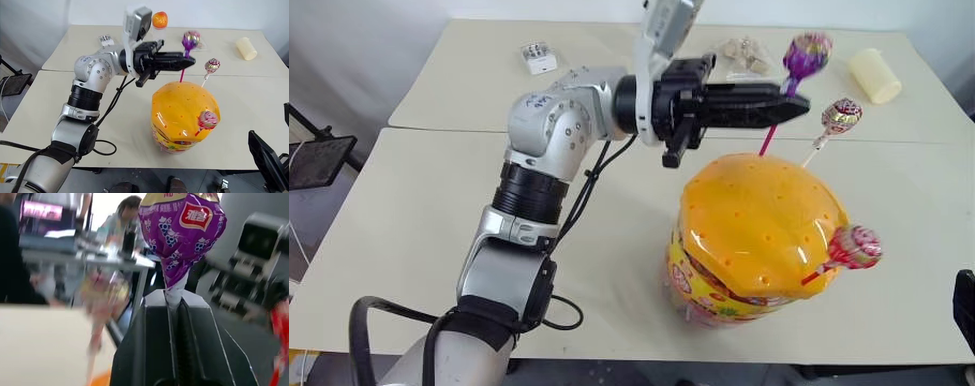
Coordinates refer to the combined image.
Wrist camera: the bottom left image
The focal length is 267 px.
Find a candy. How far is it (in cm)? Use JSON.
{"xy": [182, 220], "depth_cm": 8.8}
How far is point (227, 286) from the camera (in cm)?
29.7
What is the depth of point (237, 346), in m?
0.068
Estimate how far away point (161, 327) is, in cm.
7.1
